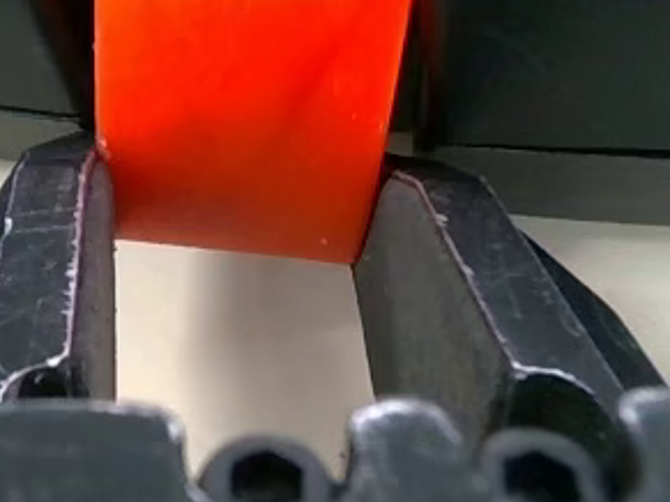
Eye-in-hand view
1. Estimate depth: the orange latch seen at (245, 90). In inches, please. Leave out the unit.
3.2
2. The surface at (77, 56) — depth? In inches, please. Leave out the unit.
3.5
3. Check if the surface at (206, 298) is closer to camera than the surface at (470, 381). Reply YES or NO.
NO.
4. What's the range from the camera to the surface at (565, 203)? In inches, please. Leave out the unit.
4.3
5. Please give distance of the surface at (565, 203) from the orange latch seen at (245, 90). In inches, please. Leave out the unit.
1.8
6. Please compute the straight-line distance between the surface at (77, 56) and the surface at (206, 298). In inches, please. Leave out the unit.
1.6
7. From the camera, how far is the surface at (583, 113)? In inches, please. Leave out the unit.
3.5
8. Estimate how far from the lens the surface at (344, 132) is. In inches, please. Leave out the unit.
3.3
